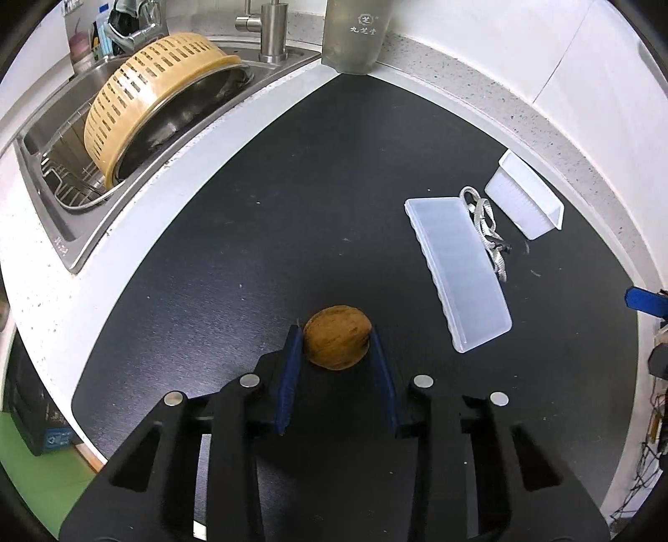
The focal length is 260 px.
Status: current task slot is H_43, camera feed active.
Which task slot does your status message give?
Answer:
The status message gives task slot H_43.
please estimate depth for the black countertop at (292, 187)
(Unit: centimeters) Roughly is fine. Tell me briefly.
Answer:
Approximately 17 cm.
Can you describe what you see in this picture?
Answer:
My gripper is at a round brown object that looks like a walnut, over a dark surface with white plastic containers and a bundled cord on it, beside a sink with a tan colander.
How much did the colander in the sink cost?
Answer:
I can't tell the colander's price from the photo.
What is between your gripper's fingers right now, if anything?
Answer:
A brown object that looks like a walnut is between my fingers.
Report the point-to-point distance between the brown walnut at (336, 341) and the tan colander at (150, 104). (Unit: centimeters) Roughly is fine. Tell me briefly.
Answer:
It's about 22 cm.
